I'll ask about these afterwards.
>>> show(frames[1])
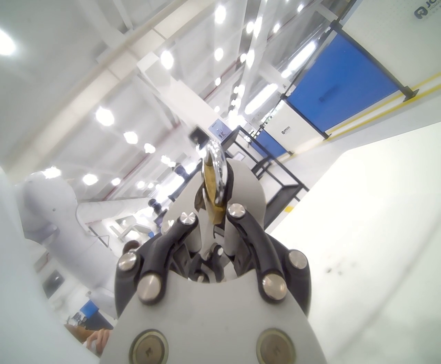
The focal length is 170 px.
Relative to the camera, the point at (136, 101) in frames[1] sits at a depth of 299 centimetres.
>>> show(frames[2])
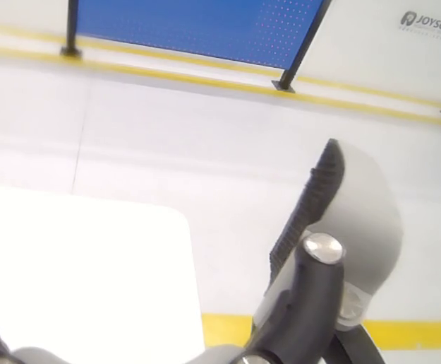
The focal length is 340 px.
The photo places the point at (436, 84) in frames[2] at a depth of 273 centimetres.
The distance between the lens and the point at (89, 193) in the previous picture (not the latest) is 382 centimetres.
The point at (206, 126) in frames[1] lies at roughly 264 centimetres from the camera.
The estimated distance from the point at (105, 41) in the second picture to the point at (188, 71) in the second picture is 55 centimetres.
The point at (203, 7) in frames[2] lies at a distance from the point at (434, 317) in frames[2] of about 182 centimetres.
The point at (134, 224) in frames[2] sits 47 centimetres from the camera.
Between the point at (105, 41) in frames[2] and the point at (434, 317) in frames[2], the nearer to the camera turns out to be the point at (434, 317) in frames[2].
